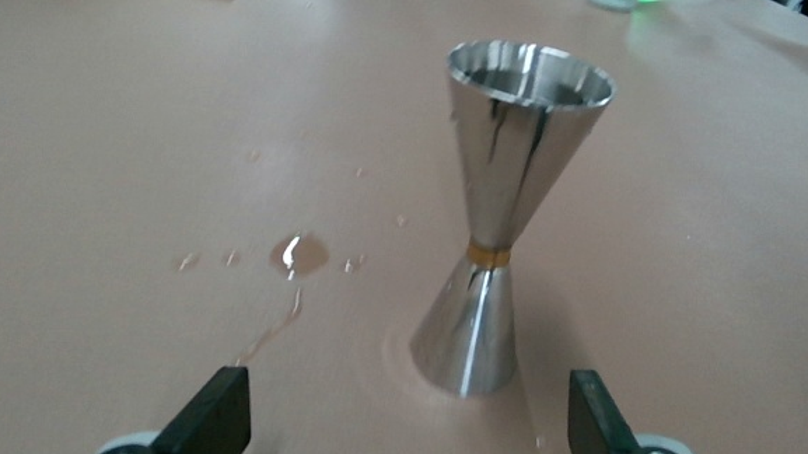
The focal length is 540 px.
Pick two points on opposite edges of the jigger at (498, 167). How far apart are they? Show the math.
True span ≈ 12.3 cm
Endpoints: (424, 376), (542, 46)
Apparent span = √((542 - 424)² + (376 - 46)²) = 350 px
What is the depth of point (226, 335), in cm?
19.8
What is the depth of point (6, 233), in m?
0.22
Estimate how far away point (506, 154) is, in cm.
14.4
